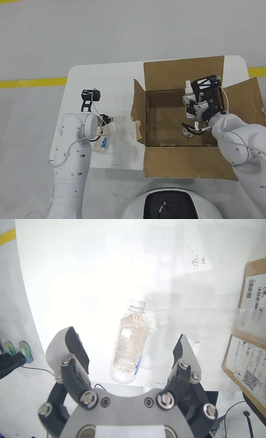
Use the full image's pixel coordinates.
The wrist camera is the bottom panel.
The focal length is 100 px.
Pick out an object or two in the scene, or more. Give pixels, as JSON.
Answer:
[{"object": "clear plastic water bottle", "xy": [130, 347]}]

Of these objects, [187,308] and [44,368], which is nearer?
[187,308]

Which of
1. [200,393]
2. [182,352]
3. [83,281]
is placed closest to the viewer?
[200,393]

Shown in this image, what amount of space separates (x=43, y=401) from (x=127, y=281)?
2106 mm

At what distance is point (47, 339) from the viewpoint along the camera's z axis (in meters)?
0.283

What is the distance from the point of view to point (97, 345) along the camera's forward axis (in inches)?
10.69

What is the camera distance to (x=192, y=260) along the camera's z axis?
0.192 metres

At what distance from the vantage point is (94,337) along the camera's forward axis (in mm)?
265

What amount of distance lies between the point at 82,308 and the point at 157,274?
0.609 ft

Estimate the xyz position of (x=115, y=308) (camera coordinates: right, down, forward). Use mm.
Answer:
(-40, -46, 236)

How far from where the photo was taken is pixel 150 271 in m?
0.206

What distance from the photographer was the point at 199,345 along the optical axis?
24.2cm

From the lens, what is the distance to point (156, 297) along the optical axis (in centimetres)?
22.0

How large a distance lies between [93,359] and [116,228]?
0.309 meters

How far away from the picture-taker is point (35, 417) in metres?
1.548

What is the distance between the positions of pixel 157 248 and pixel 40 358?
1507mm

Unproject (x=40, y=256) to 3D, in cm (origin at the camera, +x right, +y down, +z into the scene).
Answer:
(-21.6, -17.0, 21.4)

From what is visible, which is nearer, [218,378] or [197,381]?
[197,381]
